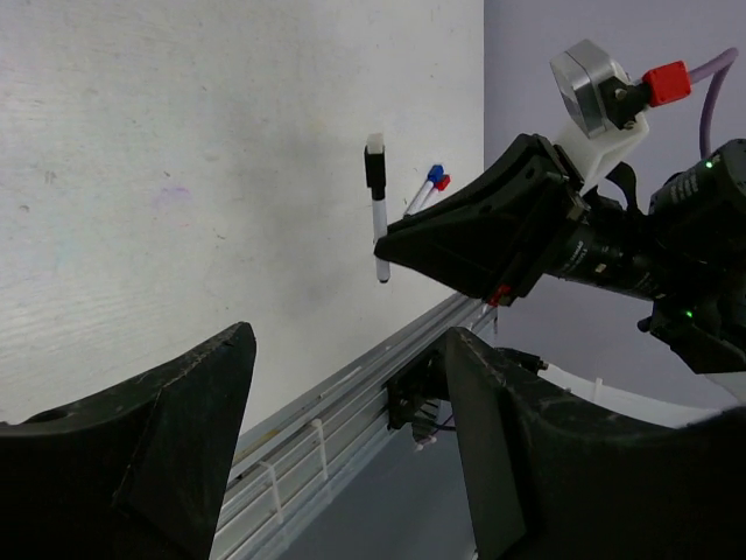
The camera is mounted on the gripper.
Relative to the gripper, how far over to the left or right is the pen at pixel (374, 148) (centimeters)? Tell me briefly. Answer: 1.0 centimeters to the right to line up with the pen at pixel (374, 148).
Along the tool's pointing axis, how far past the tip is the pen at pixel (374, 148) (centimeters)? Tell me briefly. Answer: About 15.4 centimeters, forward only.
